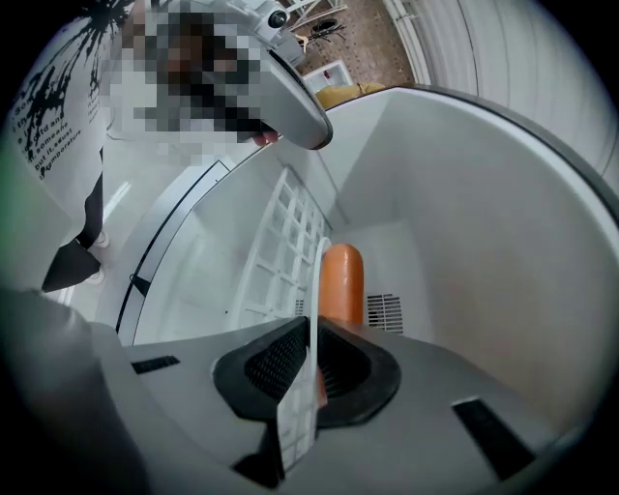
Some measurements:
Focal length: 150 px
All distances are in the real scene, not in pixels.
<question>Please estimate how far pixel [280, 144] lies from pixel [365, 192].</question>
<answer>135 millimetres.</answer>
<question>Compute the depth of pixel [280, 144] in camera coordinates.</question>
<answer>161 millimetres.</answer>
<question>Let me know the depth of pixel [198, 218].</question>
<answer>281 millimetres.</answer>
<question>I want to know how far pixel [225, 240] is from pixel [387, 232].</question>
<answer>349 millimetres.</answer>
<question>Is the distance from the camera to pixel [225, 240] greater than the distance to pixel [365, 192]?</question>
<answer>Yes.</answer>
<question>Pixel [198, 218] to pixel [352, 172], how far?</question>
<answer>325 millimetres.</answer>
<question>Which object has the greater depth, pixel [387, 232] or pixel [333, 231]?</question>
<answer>Pixel [333, 231].</answer>
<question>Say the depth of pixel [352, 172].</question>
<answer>179 millimetres.</answer>
